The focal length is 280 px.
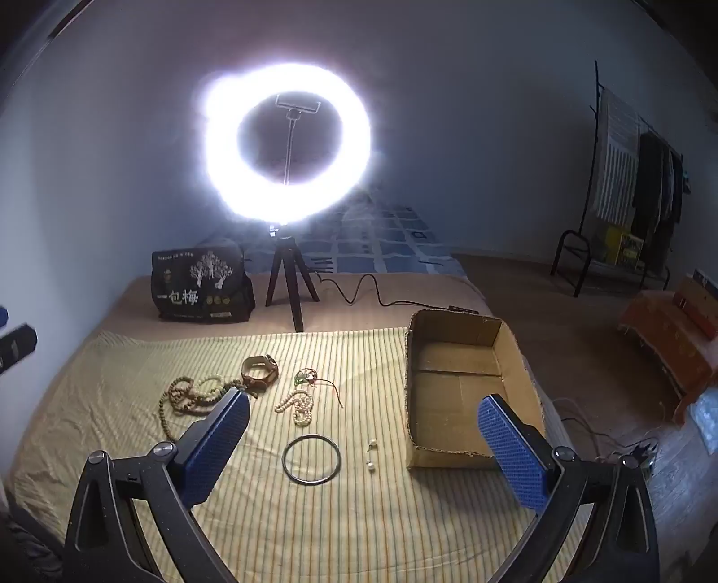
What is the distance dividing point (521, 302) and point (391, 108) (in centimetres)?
137.0

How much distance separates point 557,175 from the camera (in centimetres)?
147.9

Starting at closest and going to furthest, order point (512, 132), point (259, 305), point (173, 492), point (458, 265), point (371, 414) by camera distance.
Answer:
1. point (173, 492)
2. point (371, 414)
3. point (259, 305)
4. point (458, 265)
5. point (512, 132)

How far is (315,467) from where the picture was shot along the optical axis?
0.29m

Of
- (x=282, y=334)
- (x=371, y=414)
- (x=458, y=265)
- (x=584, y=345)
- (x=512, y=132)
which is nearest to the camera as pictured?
(x=371, y=414)

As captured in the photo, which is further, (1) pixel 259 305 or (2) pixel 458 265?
(2) pixel 458 265

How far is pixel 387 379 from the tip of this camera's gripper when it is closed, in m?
0.30

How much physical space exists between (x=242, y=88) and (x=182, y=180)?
2.470 feet

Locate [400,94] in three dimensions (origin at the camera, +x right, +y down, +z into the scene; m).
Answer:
(0.236, -1.327, 1.293)

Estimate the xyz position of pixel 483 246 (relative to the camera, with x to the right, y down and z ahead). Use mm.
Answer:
(883, -469, 1834)

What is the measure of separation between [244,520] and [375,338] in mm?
371

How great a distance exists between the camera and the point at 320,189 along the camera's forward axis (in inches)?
16.93

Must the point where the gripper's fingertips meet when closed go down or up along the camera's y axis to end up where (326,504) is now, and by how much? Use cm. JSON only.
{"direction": "down", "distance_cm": 17.5}

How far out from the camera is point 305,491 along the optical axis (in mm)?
259

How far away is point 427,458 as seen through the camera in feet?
0.85

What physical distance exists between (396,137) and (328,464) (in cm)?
173.0

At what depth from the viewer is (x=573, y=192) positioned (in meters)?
1.52

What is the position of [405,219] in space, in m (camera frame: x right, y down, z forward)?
(0.223, -0.466, 1.339)

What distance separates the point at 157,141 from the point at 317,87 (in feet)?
2.33

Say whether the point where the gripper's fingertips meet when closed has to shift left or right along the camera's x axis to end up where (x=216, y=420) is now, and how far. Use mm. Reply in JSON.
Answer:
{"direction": "left", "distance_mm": 51}

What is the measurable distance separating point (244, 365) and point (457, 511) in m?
0.37

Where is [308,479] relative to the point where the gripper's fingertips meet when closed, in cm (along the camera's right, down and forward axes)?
(-6.3, 15.7, 14.4)

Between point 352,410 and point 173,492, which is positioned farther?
point 352,410

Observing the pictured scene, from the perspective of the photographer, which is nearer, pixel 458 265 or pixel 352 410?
pixel 352 410

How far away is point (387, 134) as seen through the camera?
4.732ft

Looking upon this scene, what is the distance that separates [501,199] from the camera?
1.64 m

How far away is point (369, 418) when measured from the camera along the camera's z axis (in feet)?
1.16
